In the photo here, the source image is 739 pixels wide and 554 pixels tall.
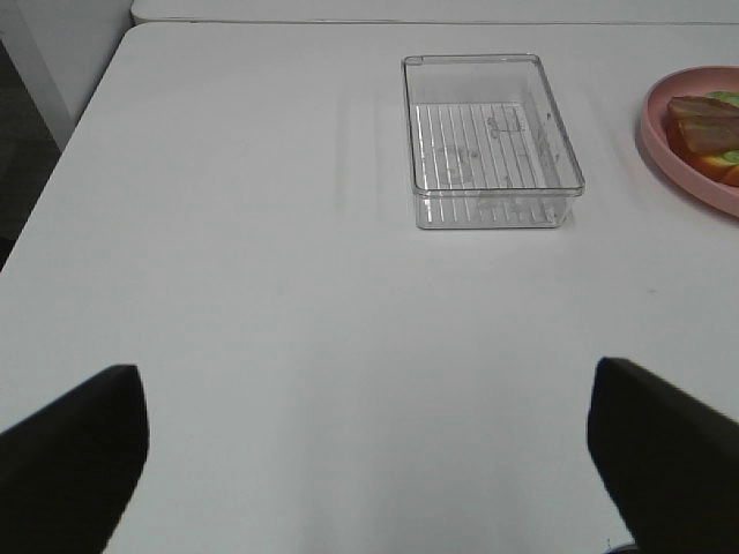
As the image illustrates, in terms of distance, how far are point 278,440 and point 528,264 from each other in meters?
0.23

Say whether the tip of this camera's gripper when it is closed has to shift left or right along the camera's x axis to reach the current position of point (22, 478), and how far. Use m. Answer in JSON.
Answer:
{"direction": "left", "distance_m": 0.048}

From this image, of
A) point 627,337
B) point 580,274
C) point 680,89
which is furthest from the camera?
point 680,89

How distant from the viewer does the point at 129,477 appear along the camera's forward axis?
112mm

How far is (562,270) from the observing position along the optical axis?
450 millimetres

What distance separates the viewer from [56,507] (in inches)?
3.46

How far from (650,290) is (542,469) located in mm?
174

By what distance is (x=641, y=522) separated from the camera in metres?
0.10

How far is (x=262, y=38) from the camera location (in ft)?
2.18

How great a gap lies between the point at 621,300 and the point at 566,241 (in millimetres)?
65

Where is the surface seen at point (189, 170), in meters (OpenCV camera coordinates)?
(-0.162, -0.074, 0.522)

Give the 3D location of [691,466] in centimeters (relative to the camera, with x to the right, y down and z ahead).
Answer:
(5.0, 3.3, 8.9)

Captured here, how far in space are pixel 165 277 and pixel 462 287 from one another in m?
0.23

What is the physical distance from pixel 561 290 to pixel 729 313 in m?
0.12

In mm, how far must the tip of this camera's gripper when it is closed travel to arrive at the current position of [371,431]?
258

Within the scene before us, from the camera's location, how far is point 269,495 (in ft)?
1.11

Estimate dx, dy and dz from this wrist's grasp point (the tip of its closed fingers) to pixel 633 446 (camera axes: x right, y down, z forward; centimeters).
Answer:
(4.9, 0.4, -1.6)

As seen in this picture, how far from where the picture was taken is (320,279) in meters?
0.44

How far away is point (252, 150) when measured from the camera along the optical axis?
54.1 cm

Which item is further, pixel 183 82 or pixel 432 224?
pixel 183 82

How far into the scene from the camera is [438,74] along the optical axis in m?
0.56

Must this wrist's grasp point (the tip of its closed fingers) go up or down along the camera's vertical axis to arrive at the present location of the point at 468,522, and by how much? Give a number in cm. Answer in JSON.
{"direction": "down", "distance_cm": 12.4}

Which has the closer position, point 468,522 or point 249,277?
point 468,522

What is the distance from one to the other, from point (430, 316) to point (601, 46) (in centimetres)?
42.8

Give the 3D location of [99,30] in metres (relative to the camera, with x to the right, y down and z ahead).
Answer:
(-0.290, -0.240, 0.623)

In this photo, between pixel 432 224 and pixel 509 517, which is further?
pixel 432 224

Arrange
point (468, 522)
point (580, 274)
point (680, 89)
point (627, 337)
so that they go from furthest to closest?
point (680, 89) → point (580, 274) → point (627, 337) → point (468, 522)
